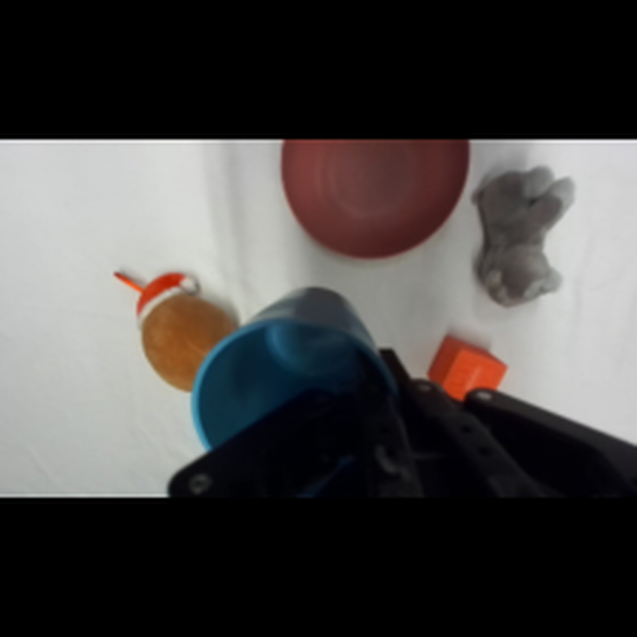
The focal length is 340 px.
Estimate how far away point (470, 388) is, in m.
0.38
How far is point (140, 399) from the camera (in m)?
0.46
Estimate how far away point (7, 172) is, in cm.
40.8
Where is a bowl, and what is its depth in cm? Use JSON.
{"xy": [373, 191], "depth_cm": 38.4}
